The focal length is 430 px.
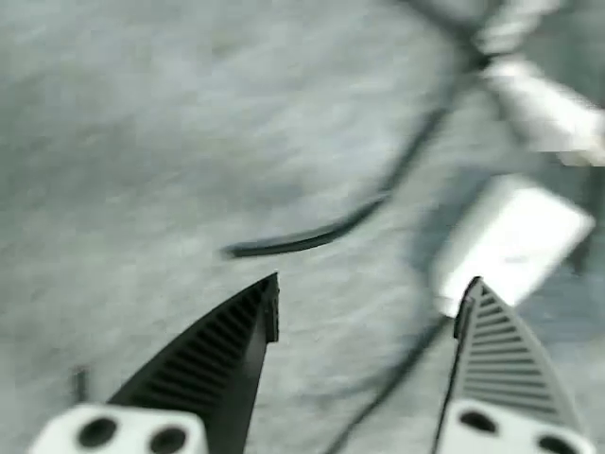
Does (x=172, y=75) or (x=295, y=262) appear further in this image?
(x=295, y=262)

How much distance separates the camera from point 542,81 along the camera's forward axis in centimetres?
14.6

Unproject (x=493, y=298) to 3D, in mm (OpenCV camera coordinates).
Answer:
(49, 18, 111)

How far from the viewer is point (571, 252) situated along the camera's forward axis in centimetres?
17.3

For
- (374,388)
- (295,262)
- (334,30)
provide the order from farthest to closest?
(374,388) → (295,262) → (334,30)

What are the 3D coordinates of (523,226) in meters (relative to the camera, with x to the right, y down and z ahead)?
(0.085, -0.001, 0.166)

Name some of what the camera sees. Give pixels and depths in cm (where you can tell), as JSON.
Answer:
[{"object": "white socket block", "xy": [515, 237], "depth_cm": 16.8}, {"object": "black cable", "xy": [312, 237]}]

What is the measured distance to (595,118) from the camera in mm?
143

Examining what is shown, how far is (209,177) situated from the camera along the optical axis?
168 mm

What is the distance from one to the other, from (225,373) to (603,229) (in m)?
0.158

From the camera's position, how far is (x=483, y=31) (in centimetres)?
14.5

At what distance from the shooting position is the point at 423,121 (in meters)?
0.156

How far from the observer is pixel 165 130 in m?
0.162

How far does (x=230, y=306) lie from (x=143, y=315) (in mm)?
99

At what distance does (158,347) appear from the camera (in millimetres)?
200

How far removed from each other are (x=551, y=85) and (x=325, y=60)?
0.077 meters

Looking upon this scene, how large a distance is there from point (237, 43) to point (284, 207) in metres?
0.062

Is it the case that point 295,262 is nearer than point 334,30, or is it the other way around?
point 334,30
